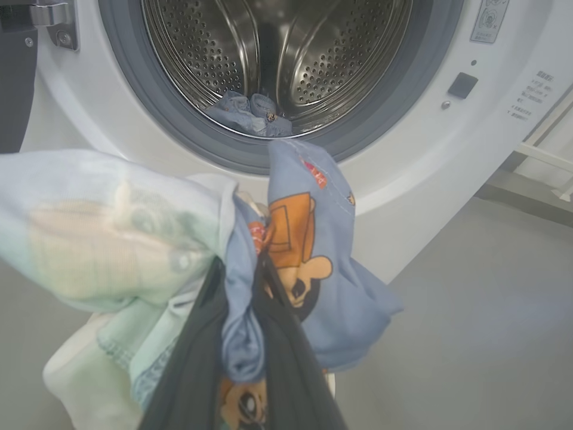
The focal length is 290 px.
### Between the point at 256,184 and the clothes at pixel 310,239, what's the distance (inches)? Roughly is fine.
Roughly 11 inches in a straight line.

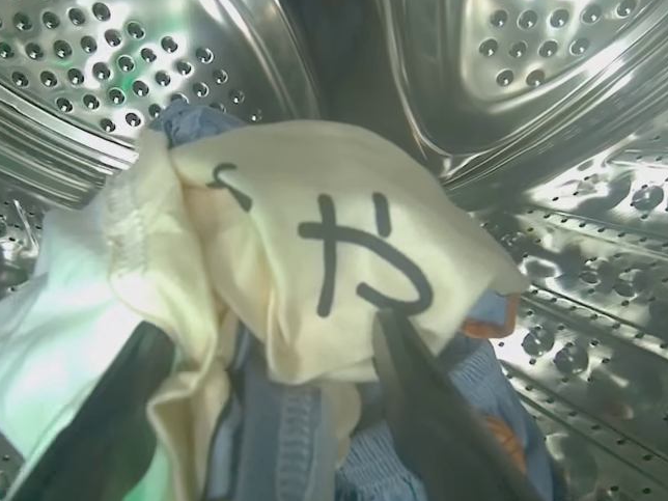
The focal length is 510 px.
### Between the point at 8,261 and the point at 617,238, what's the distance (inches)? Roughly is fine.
Roughly 12 inches in a straight line.

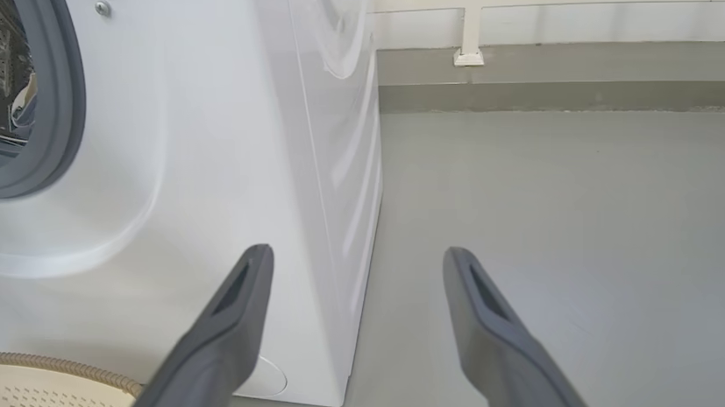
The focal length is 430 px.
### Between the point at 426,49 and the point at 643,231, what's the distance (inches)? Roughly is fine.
Roughly 26 inches in a straight line.

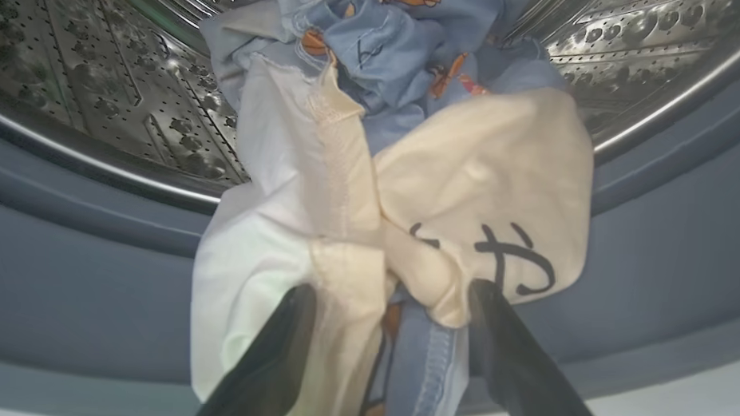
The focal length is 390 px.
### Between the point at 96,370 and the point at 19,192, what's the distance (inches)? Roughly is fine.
Roughly 3 inches in a straight line.

